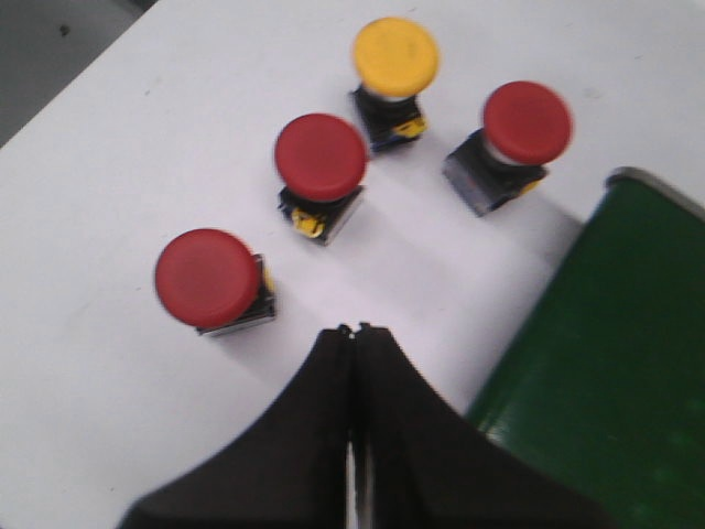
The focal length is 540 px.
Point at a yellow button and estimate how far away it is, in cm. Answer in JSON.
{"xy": [394, 52], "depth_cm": 23.5}
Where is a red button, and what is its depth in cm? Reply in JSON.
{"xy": [320, 151], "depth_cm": 22.2}
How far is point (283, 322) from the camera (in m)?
0.277
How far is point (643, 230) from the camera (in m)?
0.225
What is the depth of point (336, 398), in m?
0.084
